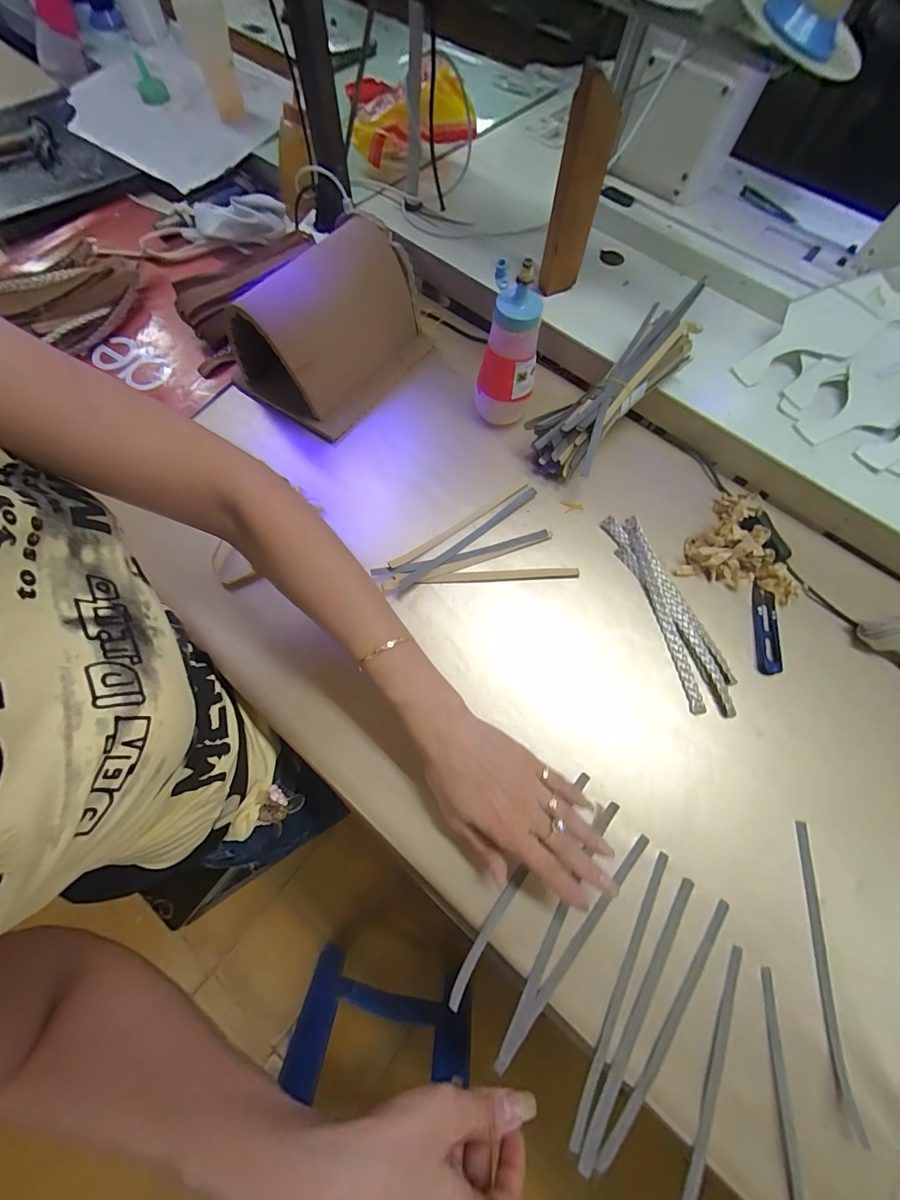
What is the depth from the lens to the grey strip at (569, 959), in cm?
30.4
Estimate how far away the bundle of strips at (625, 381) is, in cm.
44.3
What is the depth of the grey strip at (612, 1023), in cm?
29.6
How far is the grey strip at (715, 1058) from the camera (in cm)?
27.8
